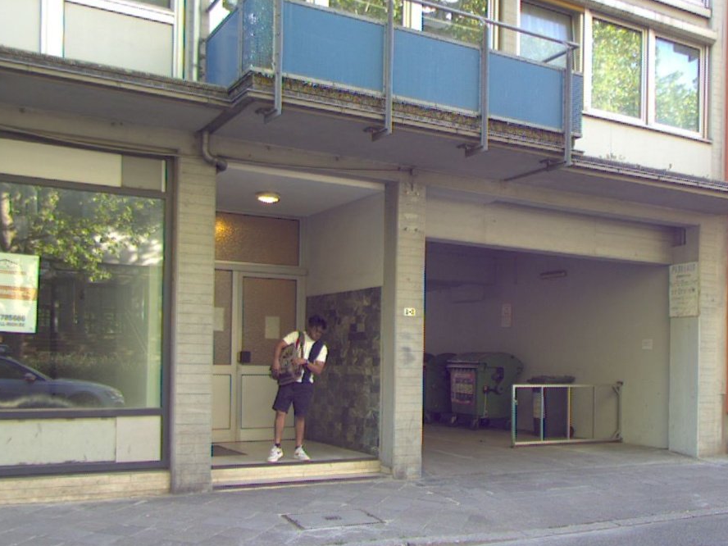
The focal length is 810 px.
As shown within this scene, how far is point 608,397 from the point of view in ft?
44.4

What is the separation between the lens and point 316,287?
36.6ft

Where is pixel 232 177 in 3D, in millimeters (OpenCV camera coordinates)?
(-1522, -1050, 9570)

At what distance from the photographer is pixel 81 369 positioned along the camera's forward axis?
12390 millimetres

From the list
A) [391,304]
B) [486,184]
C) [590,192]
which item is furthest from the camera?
[590,192]

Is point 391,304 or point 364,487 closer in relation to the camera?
point 364,487

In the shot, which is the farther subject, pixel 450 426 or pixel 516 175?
pixel 450 426

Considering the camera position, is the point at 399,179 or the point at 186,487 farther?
the point at 399,179

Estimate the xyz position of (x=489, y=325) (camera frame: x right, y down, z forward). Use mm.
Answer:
(2612, 1047, 16564)

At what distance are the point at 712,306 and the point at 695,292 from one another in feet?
1.22

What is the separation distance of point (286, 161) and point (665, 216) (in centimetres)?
601

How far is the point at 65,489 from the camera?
25.0 feet

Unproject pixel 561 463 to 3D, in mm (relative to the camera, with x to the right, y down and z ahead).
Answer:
(2597, 2400, 10356)

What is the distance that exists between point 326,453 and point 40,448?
312 cm

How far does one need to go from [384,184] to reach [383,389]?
91.2 inches

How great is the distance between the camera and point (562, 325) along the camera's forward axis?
14.7m

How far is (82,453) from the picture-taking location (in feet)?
25.6

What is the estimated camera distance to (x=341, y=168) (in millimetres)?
9290

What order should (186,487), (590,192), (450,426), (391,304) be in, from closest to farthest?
1. (186,487)
2. (391,304)
3. (590,192)
4. (450,426)

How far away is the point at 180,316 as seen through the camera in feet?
27.0

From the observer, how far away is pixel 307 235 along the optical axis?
11532 millimetres

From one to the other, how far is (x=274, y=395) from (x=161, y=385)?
1380mm

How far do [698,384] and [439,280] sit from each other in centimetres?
688
